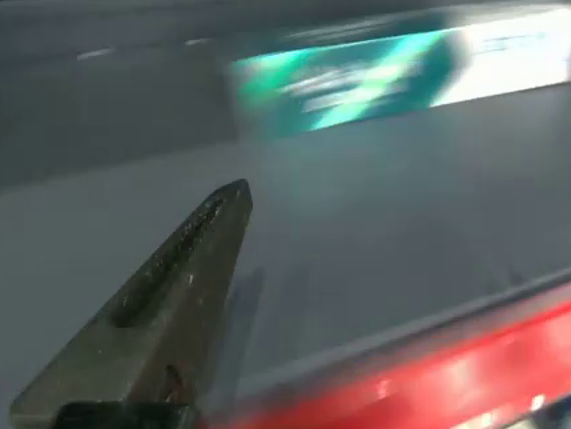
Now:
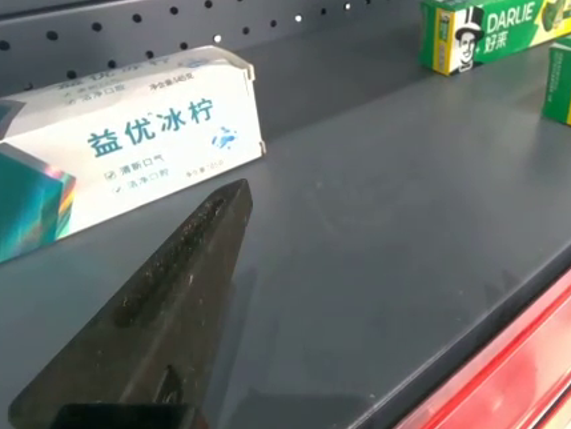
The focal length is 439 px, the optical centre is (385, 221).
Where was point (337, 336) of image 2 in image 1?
out of view
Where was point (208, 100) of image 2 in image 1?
[558, 29]
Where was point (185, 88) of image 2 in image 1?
[546, 17]
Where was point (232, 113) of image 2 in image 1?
[562, 43]
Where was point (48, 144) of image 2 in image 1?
[468, 37]
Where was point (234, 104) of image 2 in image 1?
[566, 36]
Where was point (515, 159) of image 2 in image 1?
out of view
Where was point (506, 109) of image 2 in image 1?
out of view
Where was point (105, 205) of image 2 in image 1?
[471, 89]
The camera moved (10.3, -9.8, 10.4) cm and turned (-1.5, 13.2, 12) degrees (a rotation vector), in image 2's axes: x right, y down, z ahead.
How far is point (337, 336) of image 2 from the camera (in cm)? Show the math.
Match in image 1: out of view, so can't triangulate
Estimated depth ~ 17.8 cm
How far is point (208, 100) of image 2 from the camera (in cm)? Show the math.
Match in image 1: (558, 29)
Lens distortion: small
Without the rotation = (558, 29) rotated by (1.5, -13.2, -12) degrees = (409, 5)
Disparity in x = 409 - 208 = 201 px
Pixels from centre = 409 - 385 = 24 px
Depth = (focal length * move right - pixels from centre * move ahead) / disparity = (439 * 10.3 - 24 * 10.4) / 201 = (4521.7 - 249.6) / 201 = 4272.1 / 201 = 21.3 cm
